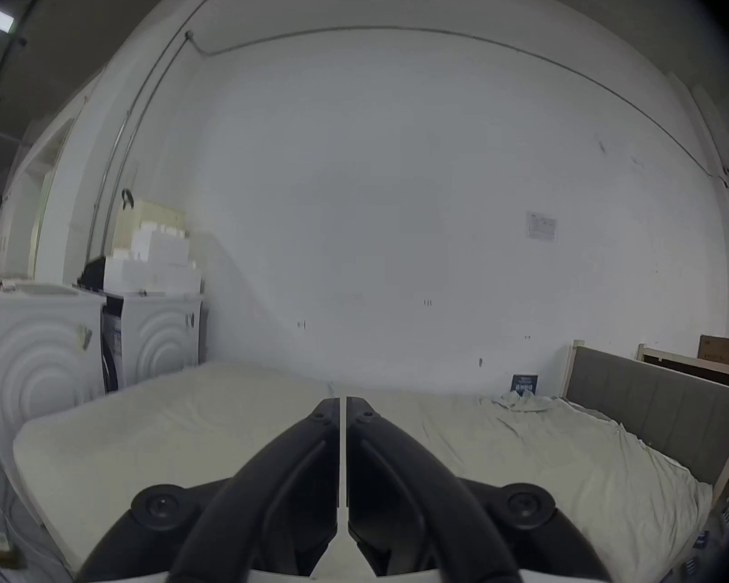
I want to know how far the point at x=314, y=428 is from the camera.
Options: 4 centimetres | 8 centimetres
Answer:
8 centimetres
I want to know how far the point at x=249, y=210 is from the camera.
Options: 208 centimetres | 140 centimetres | 95 centimetres
Answer:
140 centimetres
I want to know how far the point at x=347, y=101 is from the camera.
Options: 138 centimetres | 84 centimetres
Answer:
138 centimetres
I want to know how far the point at x=419, y=281 is from the camera.
Options: 38 centimetres | 131 centimetres | 87 centimetres | 57 centimetres
Answer:
131 centimetres
I want to know how far the point at x=389, y=302 is from the camera.
Options: 190 centimetres | 92 centimetres | 132 centimetres
Answer:
132 centimetres
